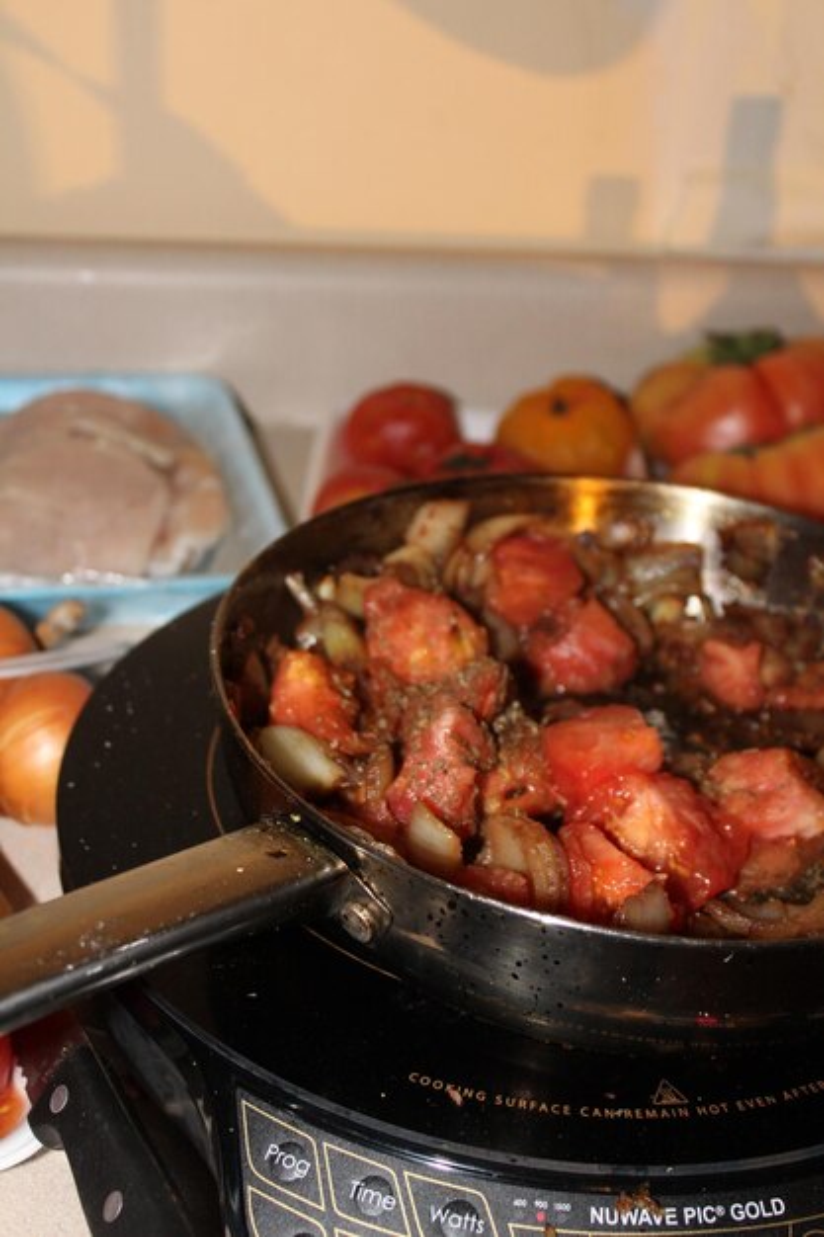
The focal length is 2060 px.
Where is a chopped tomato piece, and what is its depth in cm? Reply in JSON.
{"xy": [668, 832], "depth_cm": 62.5}
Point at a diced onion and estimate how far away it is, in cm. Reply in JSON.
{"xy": [528, 856], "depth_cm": 60.6}
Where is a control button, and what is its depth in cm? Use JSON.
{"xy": [281, 1154], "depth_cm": 54.7}
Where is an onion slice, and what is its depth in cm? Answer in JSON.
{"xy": [299, 759], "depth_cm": 64.2}
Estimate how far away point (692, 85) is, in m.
0.91
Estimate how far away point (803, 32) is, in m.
0.90
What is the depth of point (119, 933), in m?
0.52
